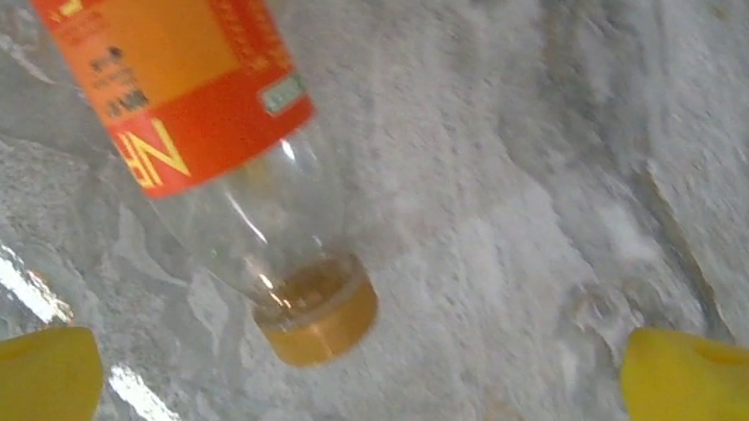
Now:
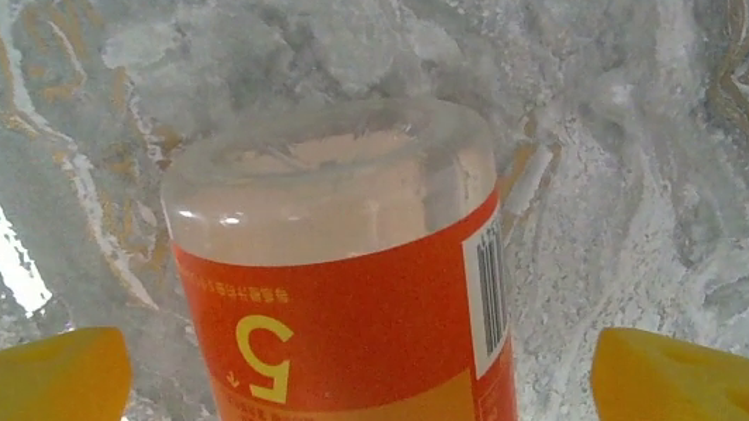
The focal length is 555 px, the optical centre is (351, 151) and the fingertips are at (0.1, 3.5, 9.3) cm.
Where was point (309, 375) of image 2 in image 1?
out of view
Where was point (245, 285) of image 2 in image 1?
out of view
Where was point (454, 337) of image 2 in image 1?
out of view
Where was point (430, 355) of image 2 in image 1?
out of view
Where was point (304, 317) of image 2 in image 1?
out of view
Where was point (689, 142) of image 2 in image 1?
out of view
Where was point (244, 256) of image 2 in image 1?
out of view
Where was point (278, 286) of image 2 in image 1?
out of view
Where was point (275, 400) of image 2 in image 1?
[76, 9]
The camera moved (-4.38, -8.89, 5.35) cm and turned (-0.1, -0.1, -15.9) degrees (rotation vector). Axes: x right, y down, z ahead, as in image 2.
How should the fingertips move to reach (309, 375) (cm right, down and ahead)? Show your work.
Match in image 1: out of view, so can't triangulate
Estimated depth ≈ 7.7 cm
Right of the camera = (x − centre x) × depth / focal length = (309 − 351) × 7.7 / 555 = -0.6 cm
Down from the camera = (y − centre y) × depth / focal length = (375 − 151) × 7.7 / 555 = 3.1 cm
Offset = (right, down, depth) − fingertips = (-0.6, 3.1, 7.7) − (0.1, 3.5, 9.3) = (-0.7, -0.4, -1.6) cm
Is that point where the fingertips would close? maybe
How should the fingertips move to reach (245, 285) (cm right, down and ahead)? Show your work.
Match in image 1: out of view, so can't triangulate
Estimated depth ≈ 7.6 cm
Right of the camera = (x − centre x) × depth / focal length = (245 − 351) × 7.6 / 555 = -1.5 cm
Down from the camera = (y − centre y) × depth / focal length = (285 − 151) × 7.6 / 555 = 1.8 cm
Offset = (right, down, depth) − fingertips = (-1.5, 1.8, 7.6) − (0.1, 3.5, 9.3) = (-1.6, -1.7, -1.7) cm
Is that point where the fingertips would close? no
